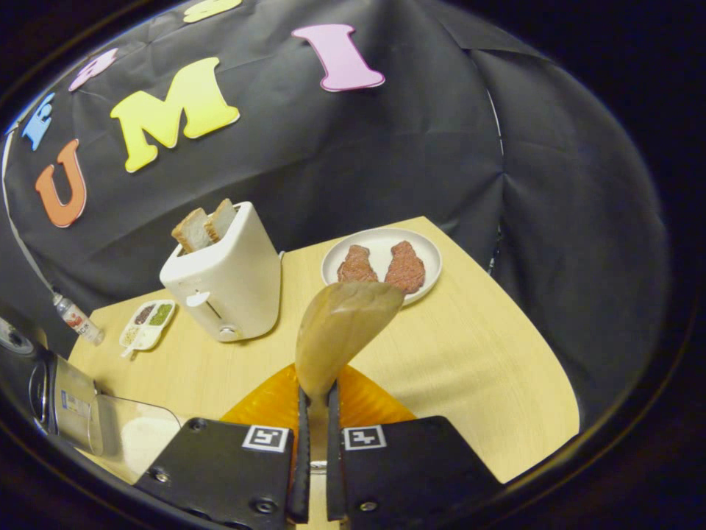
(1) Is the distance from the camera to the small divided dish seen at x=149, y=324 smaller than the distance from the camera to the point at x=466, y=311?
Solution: no
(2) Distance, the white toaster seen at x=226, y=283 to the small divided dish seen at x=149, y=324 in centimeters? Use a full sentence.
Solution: A straight line from the white toaster seen at x=226, y=283 to the small divided dish seen at x=149, y=324 would be 32.7cm long.
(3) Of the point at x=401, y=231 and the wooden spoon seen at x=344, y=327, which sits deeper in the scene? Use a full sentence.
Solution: Given the point at x=401, y=231 and the wooden spoon seen at x=344, y=327, the farther one from the lens is the point at x=401, y=231.
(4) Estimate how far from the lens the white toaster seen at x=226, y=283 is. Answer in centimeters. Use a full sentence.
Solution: The distance from the camera to the white toaster seen at x=226, y=283 is 25.7cm.
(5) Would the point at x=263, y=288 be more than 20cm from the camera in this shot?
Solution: yes
